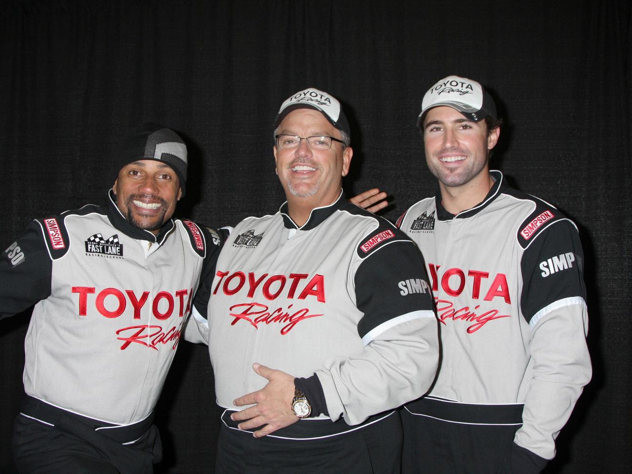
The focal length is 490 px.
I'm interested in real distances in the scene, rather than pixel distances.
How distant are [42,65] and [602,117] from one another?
287 centimetres

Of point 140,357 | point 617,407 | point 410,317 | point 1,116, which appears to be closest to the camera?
point 410,317

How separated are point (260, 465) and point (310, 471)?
15cm

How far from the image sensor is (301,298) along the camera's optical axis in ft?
4.66

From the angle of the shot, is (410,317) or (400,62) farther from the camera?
(400,62)

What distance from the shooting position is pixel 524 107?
2.31 meters

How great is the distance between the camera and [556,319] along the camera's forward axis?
4.44 ft

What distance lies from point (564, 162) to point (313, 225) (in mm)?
1389

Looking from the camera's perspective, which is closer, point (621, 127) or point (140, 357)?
point (140, 357)

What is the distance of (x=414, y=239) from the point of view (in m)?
1.77

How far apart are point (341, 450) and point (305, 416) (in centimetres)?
19

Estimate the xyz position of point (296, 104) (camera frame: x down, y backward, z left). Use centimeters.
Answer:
(-45, -165, 7)

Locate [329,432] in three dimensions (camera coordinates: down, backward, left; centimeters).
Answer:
(55, -138, -4)

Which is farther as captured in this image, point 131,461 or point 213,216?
point 213,216

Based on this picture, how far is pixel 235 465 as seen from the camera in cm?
146

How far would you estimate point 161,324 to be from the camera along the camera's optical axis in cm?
165

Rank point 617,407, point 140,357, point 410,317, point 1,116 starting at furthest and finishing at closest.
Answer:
point 1,116 > point 617,407 > point 140,357 > point 410,317

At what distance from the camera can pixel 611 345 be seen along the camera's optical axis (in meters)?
2.24

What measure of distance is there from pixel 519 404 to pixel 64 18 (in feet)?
9.38

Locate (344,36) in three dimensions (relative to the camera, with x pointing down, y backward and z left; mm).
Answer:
(-995, -2427, -141)

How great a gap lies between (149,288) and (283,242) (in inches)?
18.7

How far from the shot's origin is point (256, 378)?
1411 millimetres

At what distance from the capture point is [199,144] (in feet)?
8.23
